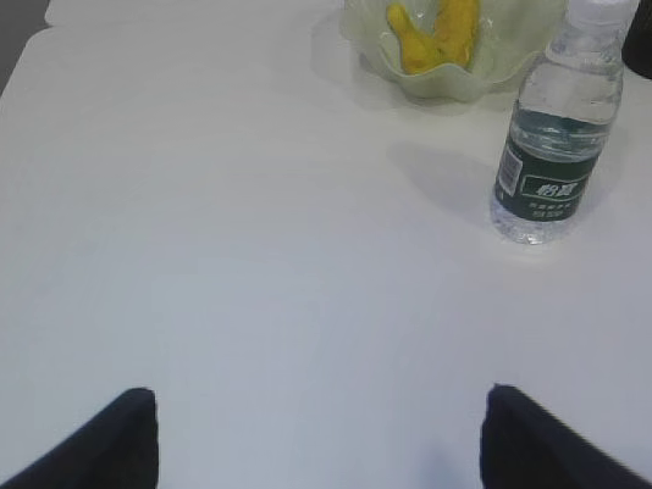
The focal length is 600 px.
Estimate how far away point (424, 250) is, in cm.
43.6
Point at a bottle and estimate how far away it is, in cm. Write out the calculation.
Position in the image: (567, 104)
Endpoints: (516, 101), (608, 133)
Size in pixels = √((608 − 516)² + (133 − 101)²) = 97 px
Actual size ≈ 5.7 cm
Depth = focal length × actual size / size in pixels = 600 × 5.7 / 97 = 35.3 cm
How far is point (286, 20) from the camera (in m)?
0.65
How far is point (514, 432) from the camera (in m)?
0.10
